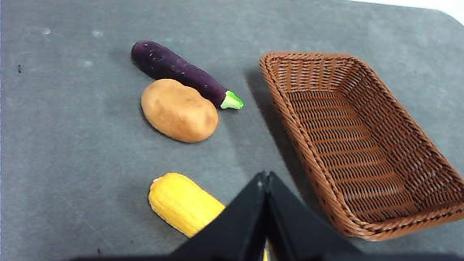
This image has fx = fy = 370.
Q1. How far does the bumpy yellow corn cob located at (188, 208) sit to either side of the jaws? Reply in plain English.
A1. Estimate: 72 millimeters to the left.

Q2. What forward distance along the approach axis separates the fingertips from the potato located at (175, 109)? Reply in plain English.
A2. 272 millimeters along the approach axis.

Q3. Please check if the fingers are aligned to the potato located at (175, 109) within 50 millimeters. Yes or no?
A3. no

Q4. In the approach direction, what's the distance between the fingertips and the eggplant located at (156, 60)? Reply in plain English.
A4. 372 millimeters forward.

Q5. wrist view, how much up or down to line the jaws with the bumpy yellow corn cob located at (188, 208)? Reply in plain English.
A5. Go 135 millimeters down.

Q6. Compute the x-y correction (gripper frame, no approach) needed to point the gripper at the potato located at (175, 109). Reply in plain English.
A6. The alignment correction needed for the potato located at (175, 109) in the gripper's frame is 101 millimeters to the left and 72 millimeters down.

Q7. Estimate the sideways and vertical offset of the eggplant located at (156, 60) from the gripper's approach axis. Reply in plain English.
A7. Move the gripper 147 millimeters to the left and 40 millimeters down.

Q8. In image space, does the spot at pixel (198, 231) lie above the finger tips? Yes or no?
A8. No.

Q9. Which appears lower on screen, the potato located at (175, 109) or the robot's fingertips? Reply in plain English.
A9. In the image, the robot's fingertips appear lower than the potato located at (175, 109).

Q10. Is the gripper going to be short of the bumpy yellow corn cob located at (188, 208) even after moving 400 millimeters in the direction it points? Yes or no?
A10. no

